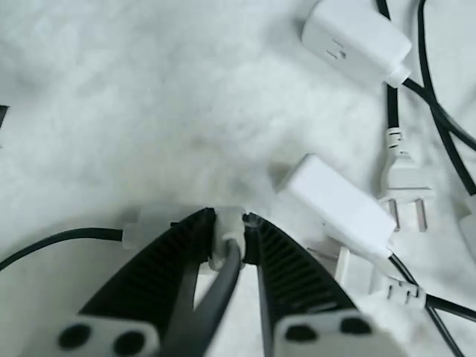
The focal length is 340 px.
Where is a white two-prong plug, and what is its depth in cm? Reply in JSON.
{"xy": [405, 185], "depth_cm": 17.3}
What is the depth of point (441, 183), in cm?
17.4
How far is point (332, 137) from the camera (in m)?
0.179
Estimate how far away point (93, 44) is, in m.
0.190
